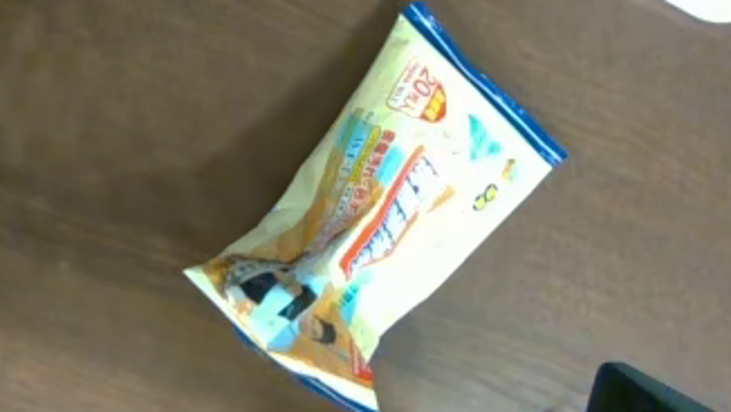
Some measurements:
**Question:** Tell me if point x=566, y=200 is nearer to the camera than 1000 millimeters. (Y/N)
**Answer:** Y

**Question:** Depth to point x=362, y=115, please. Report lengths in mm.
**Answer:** 427

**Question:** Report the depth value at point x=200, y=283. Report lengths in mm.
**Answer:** 385

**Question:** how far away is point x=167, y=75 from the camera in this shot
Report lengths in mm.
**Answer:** 410

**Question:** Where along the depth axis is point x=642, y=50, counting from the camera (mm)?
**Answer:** 508

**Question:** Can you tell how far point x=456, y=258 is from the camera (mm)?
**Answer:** 459

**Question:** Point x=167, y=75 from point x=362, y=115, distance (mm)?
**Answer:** 116

